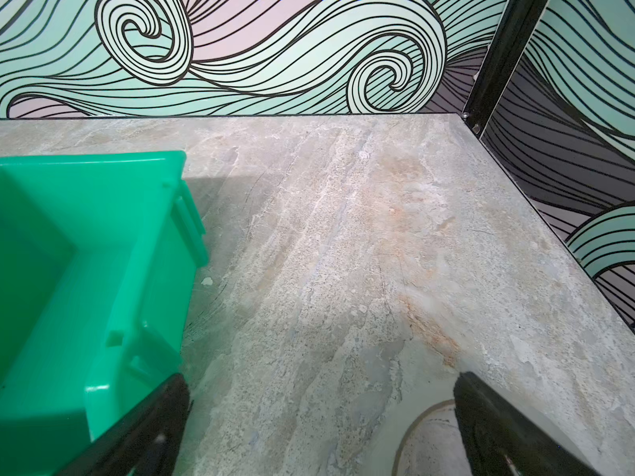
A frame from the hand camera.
Is pixel column 319, row 309 nearer the camera than pixel column 195, row 390, or is it the reverse? Pixel column 195, row 390
Give the depth of pixel column 129, row 54 relative to the camera. ~0.358 m
Camera-to-pixel column 593, row 380 range? ~0.175 m
Is pixel column 422, row 62 at a shallower depth than pixel column 612, row 196? True or false? False
